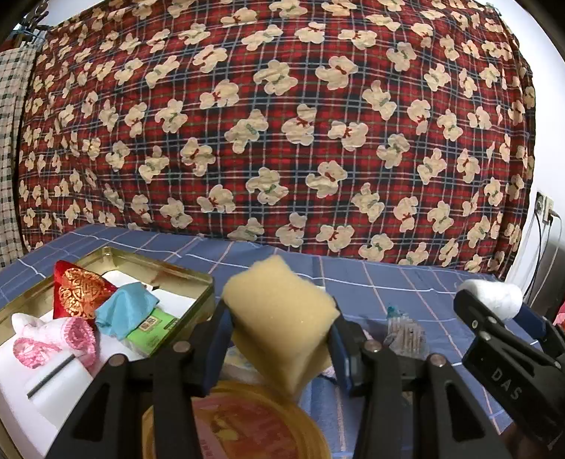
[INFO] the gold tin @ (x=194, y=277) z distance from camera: 23.7 cm
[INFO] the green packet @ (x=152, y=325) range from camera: 16.4 cm
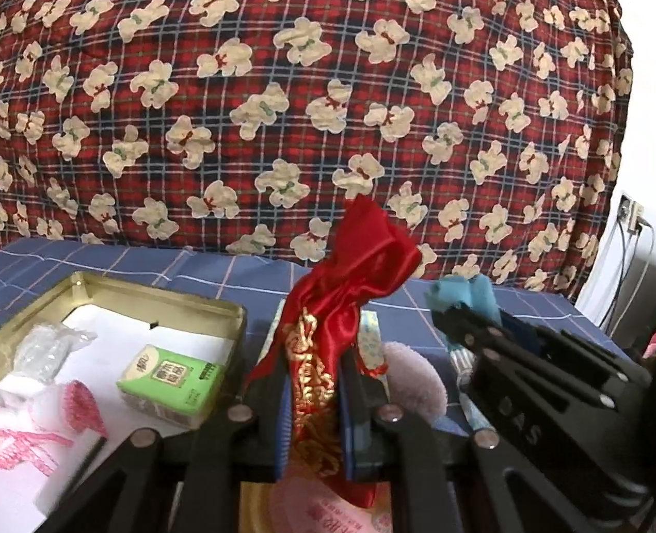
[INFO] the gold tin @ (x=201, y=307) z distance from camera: 25.9 cm
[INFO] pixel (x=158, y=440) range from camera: 5.9 cm
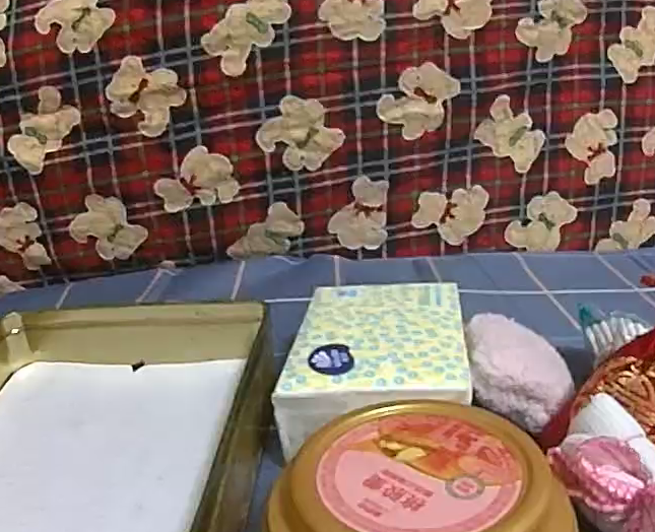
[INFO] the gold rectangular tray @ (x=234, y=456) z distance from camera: 25.1 cm
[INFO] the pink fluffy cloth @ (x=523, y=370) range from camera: 29.4 cm
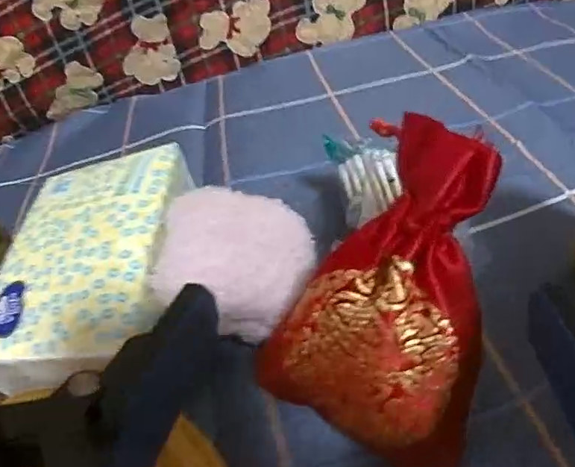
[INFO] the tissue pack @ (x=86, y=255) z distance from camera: 17.9 cm
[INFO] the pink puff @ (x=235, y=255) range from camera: 17.8 cm
